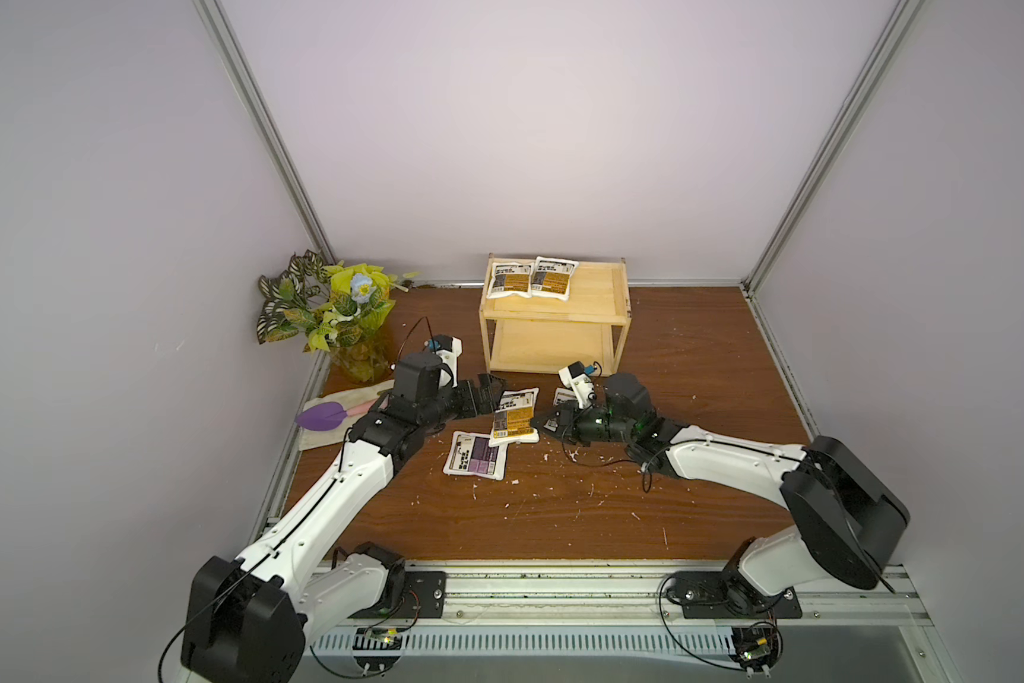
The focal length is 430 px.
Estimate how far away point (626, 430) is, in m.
0.705
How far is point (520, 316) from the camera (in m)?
0.896
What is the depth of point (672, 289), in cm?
122.2
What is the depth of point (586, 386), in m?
0.792
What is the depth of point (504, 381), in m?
0.780
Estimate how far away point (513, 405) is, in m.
0.847
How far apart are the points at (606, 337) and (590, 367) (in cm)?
30.3
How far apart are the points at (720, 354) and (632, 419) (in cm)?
52.9
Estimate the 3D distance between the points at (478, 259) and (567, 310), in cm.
24.6
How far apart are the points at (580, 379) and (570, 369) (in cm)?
3.0
